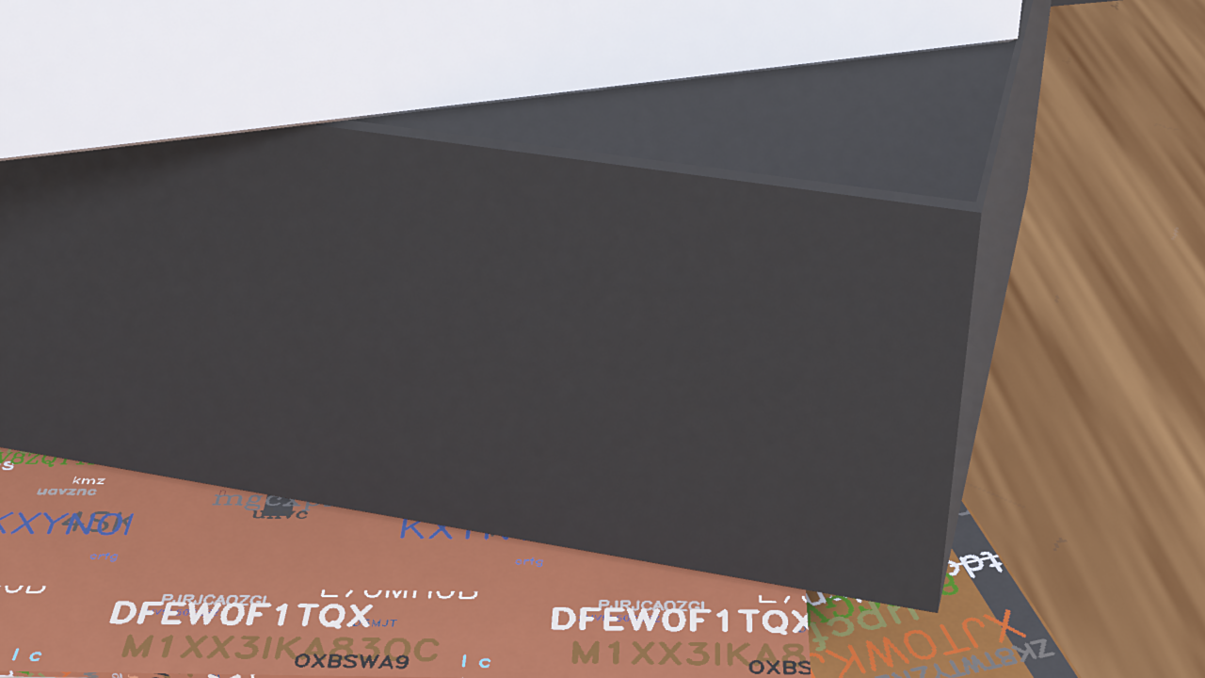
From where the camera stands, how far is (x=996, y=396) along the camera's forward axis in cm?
35.5

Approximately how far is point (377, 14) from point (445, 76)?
12 millimetres

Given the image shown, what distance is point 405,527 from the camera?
0.936 ft

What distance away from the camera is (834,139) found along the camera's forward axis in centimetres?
24.4

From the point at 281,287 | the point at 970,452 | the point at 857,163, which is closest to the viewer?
the point at 857,163

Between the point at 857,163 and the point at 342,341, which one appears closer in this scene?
the point at 857,163

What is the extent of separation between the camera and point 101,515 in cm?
28.8

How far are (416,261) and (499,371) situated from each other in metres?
0.019

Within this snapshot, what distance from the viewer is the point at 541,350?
261 mm

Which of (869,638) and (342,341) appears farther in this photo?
(869,638)

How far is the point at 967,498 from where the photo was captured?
334mm

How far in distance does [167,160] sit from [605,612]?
8.2 cm

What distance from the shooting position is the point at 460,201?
251 millimetres

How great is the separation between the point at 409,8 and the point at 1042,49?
12.5cm

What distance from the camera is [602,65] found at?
0.251m

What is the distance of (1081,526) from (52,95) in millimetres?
176

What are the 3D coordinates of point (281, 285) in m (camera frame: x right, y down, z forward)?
(-0.042, -0.007, 0.267)

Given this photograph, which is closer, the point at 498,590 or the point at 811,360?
the point at 811,360

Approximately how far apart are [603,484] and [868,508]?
35 millimetres

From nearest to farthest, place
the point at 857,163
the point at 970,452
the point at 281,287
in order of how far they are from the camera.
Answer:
the point at 857,163 → the point at 281,287 → the point at 970,452

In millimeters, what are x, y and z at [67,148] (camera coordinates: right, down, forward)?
(-63, -23, 243)

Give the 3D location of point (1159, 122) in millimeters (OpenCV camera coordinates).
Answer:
(116, -45, 429)

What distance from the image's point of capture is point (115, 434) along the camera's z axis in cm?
29.2
